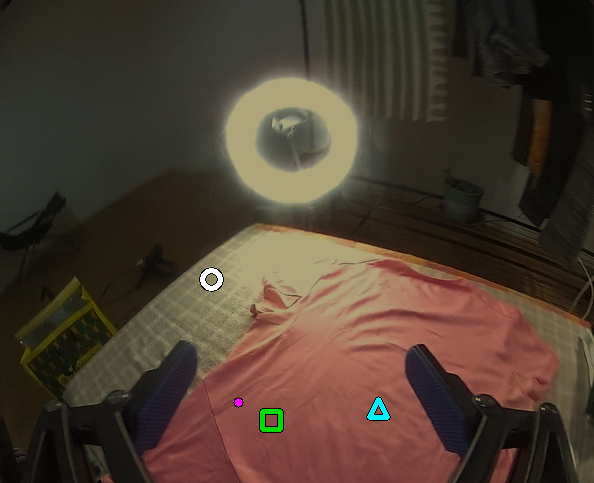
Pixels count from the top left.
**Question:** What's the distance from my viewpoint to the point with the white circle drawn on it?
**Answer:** Relative to the camera, the point with the white circle drawn on it sits at a depth of 20.9 inches.

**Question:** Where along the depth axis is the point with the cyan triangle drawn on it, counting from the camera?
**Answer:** The distance from the camera to the point with the cyan triangle drawn on it is 10.3 inches.

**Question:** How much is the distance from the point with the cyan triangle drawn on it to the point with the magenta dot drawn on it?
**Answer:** The Euclidean distance from the point with the cyan triangle drawn on it to the point with the magenta dot drawn on it measures 7.1 inches.

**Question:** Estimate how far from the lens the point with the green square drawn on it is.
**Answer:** The point with the green square drawn on it lies at roughly 10.5 inches from the camera.

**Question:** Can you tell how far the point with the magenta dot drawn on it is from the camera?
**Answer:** In camera coordinates, the point with the magenta dot drawn on it has a depth of 11.6 inches.

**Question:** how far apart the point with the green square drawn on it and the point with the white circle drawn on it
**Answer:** A straight line from the point with the green square drawn on it to the point with the white circle drawn on it would be 13.1 inches long.

